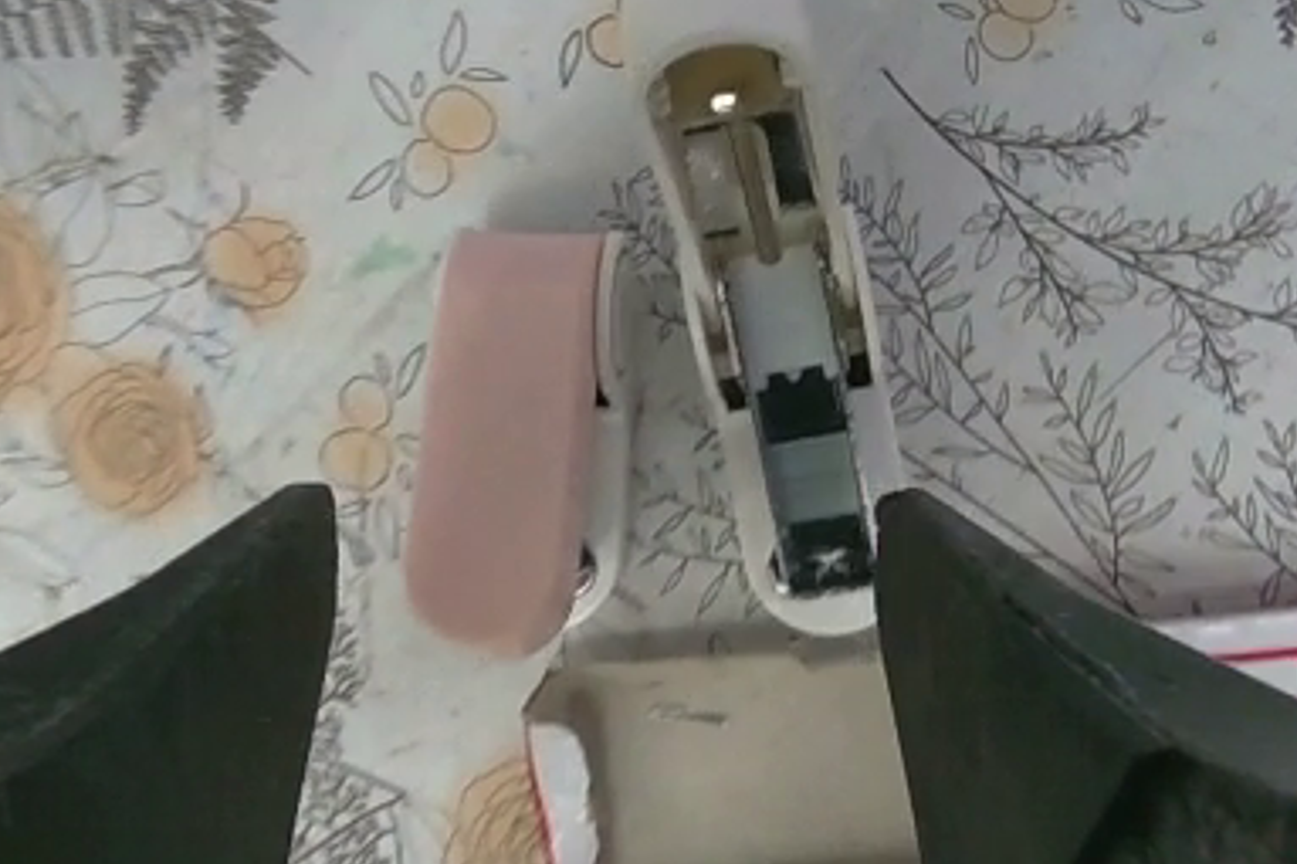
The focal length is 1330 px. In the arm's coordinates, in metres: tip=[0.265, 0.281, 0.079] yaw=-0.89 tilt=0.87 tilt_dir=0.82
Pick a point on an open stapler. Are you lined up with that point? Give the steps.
Open stapler: pixel (770, 343)
Spot straight below the gripper: (682, 464)
Error right in the picture ~ 0.016 m
Error up in the picture ~ 0.020 m
Picture right, in the arm's axes = (cos(yaw), sin(yaw)) = (cos(-0.89), sin(-0.89)) = (0.629, -0.777)
Picture up, in the arm's axes = (-sin(yaw), cos(yaw)) = (0.777, 0.629)
Move = error right * picture right + error up * picture up = 0.016 * (0.629, -0.777) + 0.020 * (0.777, 0.629) = (0.026, 0.000) m
New position = tip + move = (0.265, 0.281) + (0.026, 0.000) = (0.291, 0.281) m
Length of the move = sqrt(0.026**2 + 0.000**2) = 0.026 m
Lined up (within 0.02 m)? 0.026 >= 0.02, so no
